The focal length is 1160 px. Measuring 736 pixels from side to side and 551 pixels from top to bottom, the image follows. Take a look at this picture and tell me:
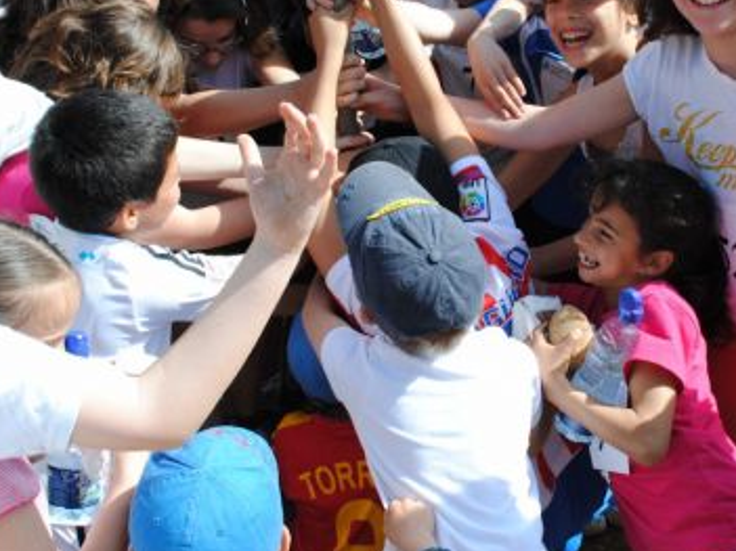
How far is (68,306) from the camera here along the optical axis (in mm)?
2235

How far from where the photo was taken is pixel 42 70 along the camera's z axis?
10.1 feet

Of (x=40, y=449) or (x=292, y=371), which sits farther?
(x=292, y=371)

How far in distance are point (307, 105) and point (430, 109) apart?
1.08 ft

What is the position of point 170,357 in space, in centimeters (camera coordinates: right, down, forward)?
(-29, 12, 178)

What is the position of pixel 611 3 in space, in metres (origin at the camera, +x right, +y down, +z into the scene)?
(0.63, -0.71, 2.96)

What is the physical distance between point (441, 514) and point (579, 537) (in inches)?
32.3

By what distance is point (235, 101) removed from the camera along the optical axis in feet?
10.7

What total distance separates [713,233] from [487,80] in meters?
0.74

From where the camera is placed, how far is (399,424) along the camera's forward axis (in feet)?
7.63

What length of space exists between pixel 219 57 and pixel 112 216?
110 cm

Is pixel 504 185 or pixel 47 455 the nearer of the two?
pixel 47 455

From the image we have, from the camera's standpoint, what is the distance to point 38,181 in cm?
250

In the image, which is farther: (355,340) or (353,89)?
(353,89)

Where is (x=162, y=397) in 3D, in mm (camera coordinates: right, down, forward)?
(-297, 176, 1746)

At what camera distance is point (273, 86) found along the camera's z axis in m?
3.27

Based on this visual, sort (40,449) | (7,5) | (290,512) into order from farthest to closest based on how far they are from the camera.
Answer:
(7,5), (290,512), (40,449)

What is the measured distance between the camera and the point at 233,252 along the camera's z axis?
3.47 m

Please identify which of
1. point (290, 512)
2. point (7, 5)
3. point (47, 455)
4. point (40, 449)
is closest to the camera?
point (40, 449)

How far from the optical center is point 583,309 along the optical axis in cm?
302

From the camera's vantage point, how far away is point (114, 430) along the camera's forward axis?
175 centimetres

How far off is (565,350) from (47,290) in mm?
1094

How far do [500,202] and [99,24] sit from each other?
1.10 meters
